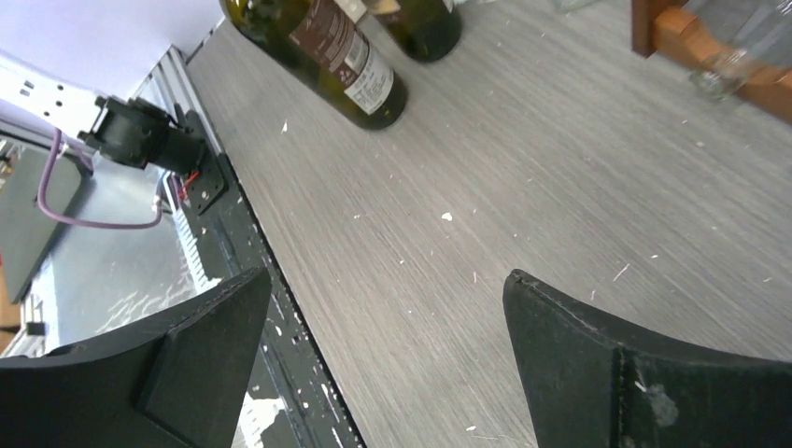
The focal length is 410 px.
Locate the white label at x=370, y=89 relative to the gripper fingertips. Express the answer as x, y, z in cm on the camera axes x right, y down, z forward.
-1.7, -15.5, 24.6
Vector, fingertips to the bottle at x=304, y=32, camera axes x right, y down, z forward, cm.
-6.7, -17.6, 17.3
